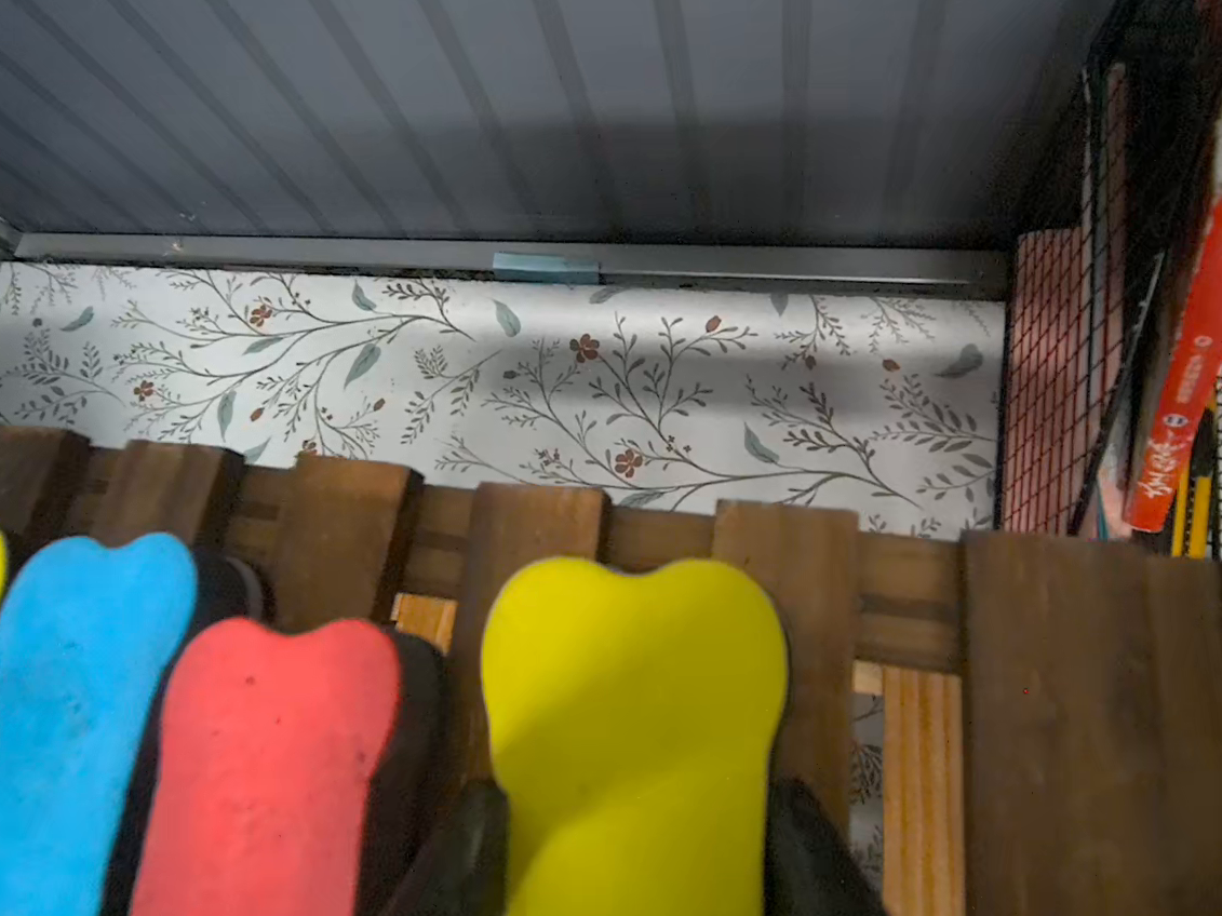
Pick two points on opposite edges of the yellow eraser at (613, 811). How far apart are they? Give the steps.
Physical span: about 3.0 cm
Edges: (510, 811), (766, 811)
Span in the image = 766 - 510 = 256 px
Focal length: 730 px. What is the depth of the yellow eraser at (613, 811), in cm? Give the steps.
Depth = focal length * physical span / span in the image = 730 * 3.0 / 256 = 8.6 cm
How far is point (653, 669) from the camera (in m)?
0.093
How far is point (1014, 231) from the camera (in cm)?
40.4
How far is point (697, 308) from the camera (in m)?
0.445
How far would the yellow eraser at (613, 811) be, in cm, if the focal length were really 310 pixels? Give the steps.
Depth = focal length * physical span / span in the image = 310 * 3.0 / 256 = 3.6 cm
